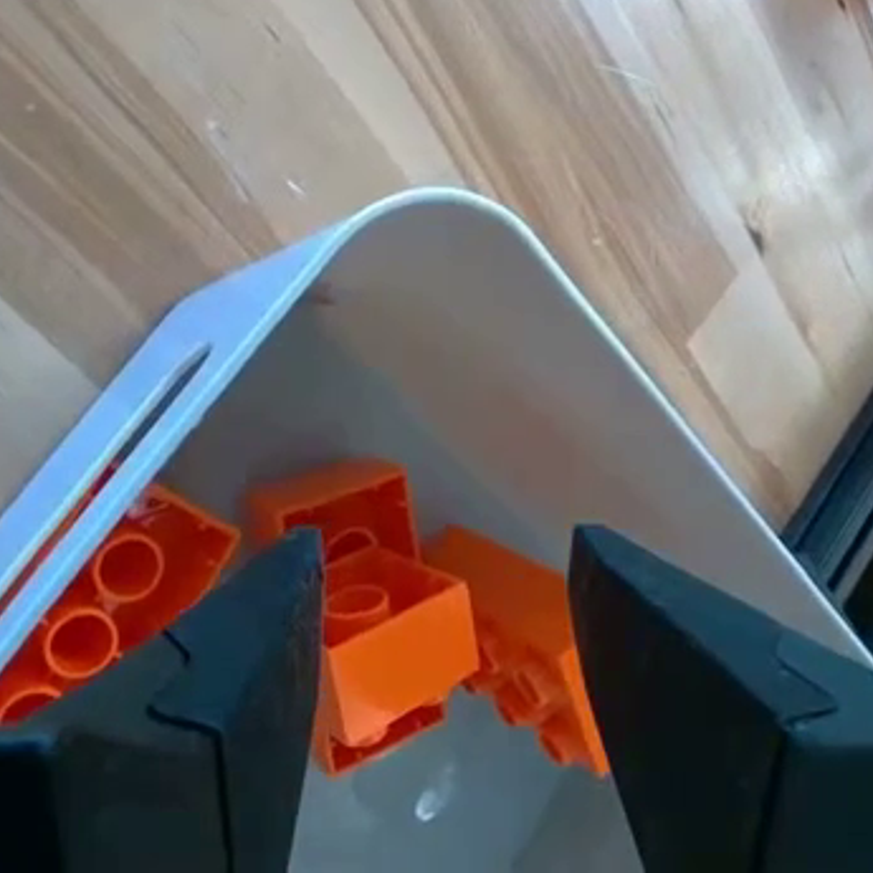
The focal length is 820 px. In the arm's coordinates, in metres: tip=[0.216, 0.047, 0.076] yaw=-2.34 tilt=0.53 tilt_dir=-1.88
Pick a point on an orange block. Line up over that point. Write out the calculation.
Orange block: pixel (532, 681)
Spot straight below the gripper: (245, 457)
Gap right in the picture ≈ 0.042 m
Gap up in the picture ≈ -0.040 m
Picture right, in the arm's axes = (cos(yaw), sin(yaw)) = (cos(-2.34), sin(-2.34)) = (-0.696, -0.718)
Picture up, in the arm's axes = (-sin(yaw), cos(yaw)) = (0.718, -0.696)
Move = gap right · picture right + gap up · picture up = 0.042 · (-0.696, -0.718) + (-0.040) · (0.718, -0.696) = (-0.058, -0.002) m
Goal = tip + move = (0.216, 0.047) + (-0.058, -0.002) = (0.158, 0.045) m
Distance to move = √((-0.058)² + (-0.002)²) = 0.058 m
Lined up to begin with (within 0.02 m)? 0.058 ≥ 0.02, so no
